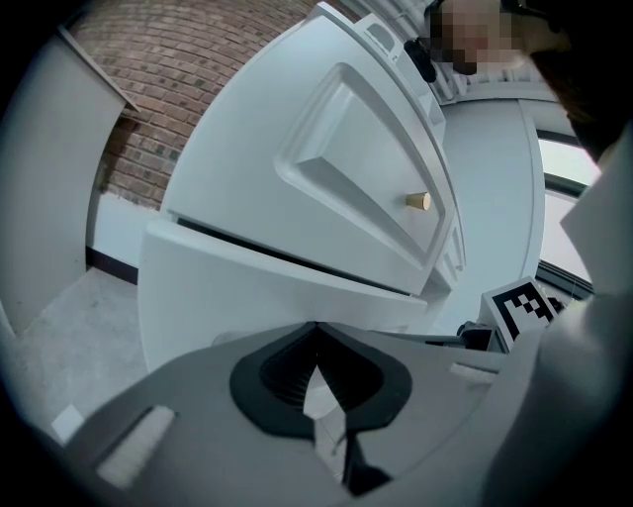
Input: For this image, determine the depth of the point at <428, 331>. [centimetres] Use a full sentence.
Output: The range from the camera to the point at <428, 331> is 64.3 centimetres.
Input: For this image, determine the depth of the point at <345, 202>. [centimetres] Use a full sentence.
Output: The range from the camera to the point at <345, 202> is 11.9 centimetres.
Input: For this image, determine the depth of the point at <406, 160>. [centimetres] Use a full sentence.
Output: The range from the camera to the point at <406, 160> is 13.9 centimetres.
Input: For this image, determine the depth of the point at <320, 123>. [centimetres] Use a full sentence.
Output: The range from the camera to the point at <320, 123> is 8.7 centimetres.
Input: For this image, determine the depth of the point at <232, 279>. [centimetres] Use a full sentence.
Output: The range from the camera to the point at <232, 279> is 9.3 centimetres.
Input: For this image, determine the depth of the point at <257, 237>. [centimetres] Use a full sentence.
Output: The range from the camera to the point at <257, 237> is 9.0 centimetres.
